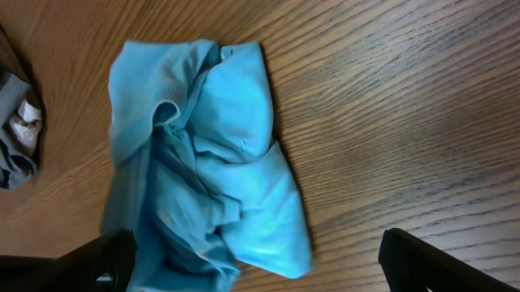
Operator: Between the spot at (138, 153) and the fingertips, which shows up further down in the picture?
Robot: The fingertips are further down in the picture.
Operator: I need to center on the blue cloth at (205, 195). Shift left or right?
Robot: I'm going with left.
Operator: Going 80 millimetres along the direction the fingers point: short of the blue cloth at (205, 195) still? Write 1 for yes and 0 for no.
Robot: 1
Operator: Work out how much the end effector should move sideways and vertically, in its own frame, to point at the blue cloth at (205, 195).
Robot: Move the gripper 49 millimetres left and 72 millimetres down.
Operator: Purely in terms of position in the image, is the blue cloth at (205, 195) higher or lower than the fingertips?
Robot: In the image, the blue cloth at (205, 195) appears higher than the fingertips.
